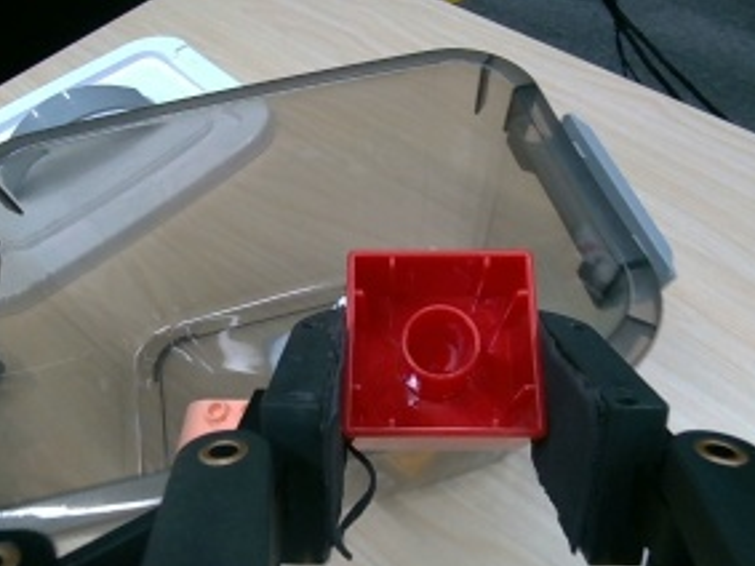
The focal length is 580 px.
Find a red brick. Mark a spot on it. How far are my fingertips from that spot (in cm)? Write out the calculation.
Where the fingertips would meet: at (434, 351), depth: about 11.2 cm
Red brick: at (438, 284), depth: about 10.7 cm
Ahead = object depth - fingertip depth = 10.7 - 11.2 = -0.5 cm
Right of the fingertips: about 0.0 cm
Down from the fingertips: about -1.3 cm
Total distance = sqrt(ahead^2 + right^2 + down^2) = sqrt((-0.5)^2 + 0.0^2 + (-1.3)^2) = 1.4 cm
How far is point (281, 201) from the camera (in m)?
0.302
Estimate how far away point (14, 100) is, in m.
0.445
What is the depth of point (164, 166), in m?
0.259
